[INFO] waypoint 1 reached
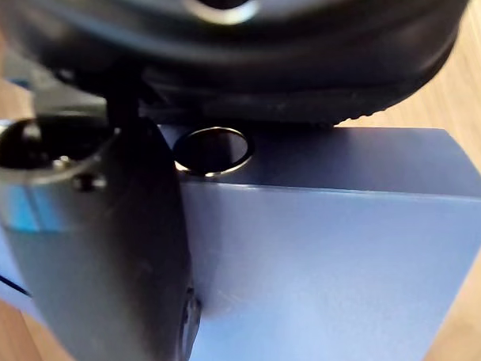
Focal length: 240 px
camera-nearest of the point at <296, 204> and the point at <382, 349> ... point at <296, 204>
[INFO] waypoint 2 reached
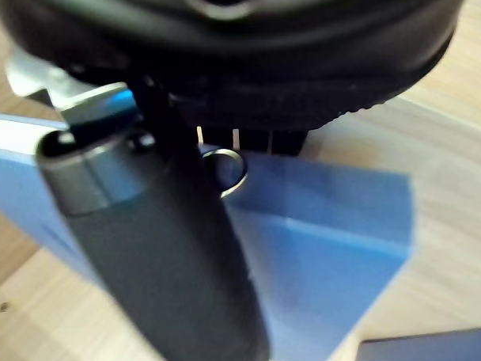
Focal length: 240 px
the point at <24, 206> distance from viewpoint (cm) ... 17.3
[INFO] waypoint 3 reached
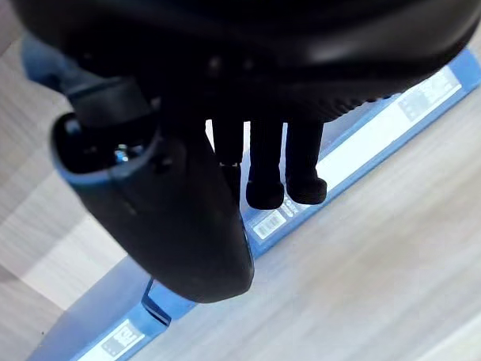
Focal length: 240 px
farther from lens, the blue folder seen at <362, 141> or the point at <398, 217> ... blue folder seen at <362, 141>
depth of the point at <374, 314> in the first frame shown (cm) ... 9.8
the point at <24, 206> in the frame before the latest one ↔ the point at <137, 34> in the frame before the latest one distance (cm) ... 19.4
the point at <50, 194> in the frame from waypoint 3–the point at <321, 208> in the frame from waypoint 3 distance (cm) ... 43.1
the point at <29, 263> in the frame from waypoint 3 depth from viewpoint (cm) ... 43.2
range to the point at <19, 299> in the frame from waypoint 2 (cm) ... 34.4
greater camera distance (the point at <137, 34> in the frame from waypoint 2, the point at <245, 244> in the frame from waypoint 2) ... point at <245, 244> in the frame from waypoint 2
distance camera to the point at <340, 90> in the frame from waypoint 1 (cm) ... 6.1
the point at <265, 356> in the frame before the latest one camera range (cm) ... 8.4
